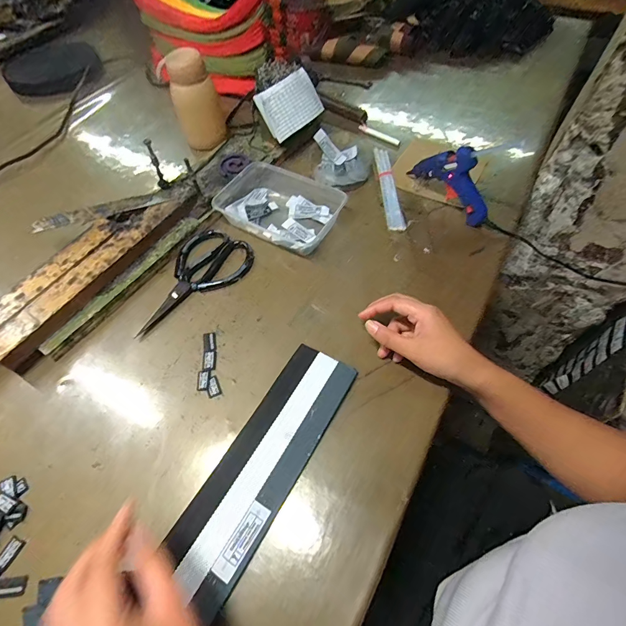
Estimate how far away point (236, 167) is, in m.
0.583
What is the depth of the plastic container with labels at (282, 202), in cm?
53.8
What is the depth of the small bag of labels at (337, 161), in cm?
58.1
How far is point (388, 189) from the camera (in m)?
0.554
